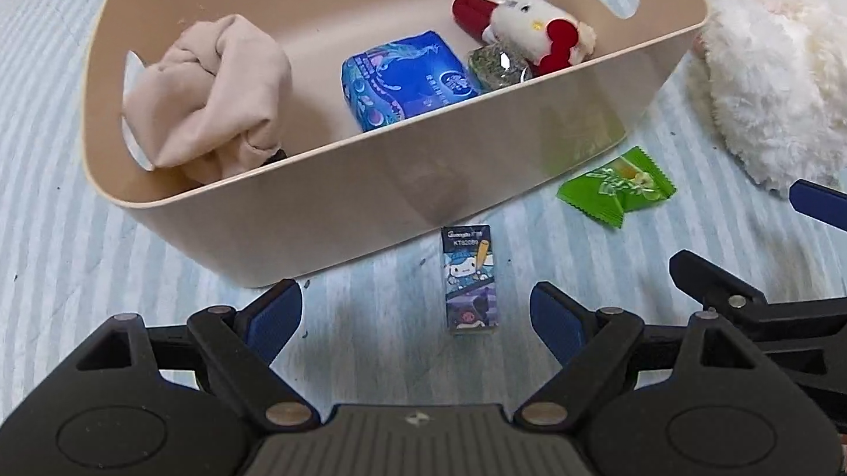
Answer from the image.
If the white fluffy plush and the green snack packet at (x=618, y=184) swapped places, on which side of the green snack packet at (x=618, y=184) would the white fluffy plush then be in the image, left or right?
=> left
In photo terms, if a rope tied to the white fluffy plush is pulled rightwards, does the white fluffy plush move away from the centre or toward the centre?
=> away from the centre
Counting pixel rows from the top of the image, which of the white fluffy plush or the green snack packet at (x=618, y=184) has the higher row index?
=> the green snack packet
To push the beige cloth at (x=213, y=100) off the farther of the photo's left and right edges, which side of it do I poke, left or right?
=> left
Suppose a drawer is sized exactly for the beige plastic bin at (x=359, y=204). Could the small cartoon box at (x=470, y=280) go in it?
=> yes
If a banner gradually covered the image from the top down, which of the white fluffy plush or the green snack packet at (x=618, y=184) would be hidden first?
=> the white fluffy plush
